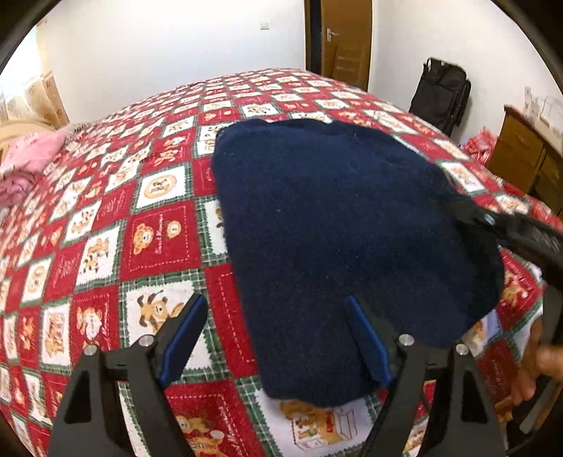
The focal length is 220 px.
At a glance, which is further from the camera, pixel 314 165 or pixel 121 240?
pixel 121 240

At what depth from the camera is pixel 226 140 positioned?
0.206 m

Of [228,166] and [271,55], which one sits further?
[271,55]

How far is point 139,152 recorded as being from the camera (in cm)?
37.0

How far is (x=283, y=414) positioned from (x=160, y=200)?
26.6cm

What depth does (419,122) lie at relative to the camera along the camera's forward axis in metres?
0.425

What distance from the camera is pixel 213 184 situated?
0.851 ft

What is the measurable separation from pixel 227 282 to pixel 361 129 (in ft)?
0.796

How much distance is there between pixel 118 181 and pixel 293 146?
12.78 inches

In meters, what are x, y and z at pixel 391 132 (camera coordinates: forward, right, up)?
(0.349, 0.234, 0.216)

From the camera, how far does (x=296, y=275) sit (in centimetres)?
11.9

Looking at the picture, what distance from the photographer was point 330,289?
112 mm

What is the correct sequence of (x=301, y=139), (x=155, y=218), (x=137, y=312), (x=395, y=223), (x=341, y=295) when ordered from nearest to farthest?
(x=341, y=295), (x=395, y=223), (x=137, y=312), (x=301, y=139), (x=155, y=218)

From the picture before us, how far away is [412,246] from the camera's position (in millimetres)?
125

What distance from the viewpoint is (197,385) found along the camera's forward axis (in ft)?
0.413

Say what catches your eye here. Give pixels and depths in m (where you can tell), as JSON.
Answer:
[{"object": "wooden door", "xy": [337, 38]}, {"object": "dark navy knit garment", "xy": [334, 225], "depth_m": 0.131}, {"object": "wooden dresser", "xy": [521, 158]}, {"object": "black bag", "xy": [440, 94]}, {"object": "red patchwork bedspread", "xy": [155, 238], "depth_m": 0.205}]

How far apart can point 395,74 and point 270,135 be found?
2674 mm

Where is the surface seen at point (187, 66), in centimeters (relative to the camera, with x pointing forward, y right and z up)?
(139.8, -81.9, 161.5)
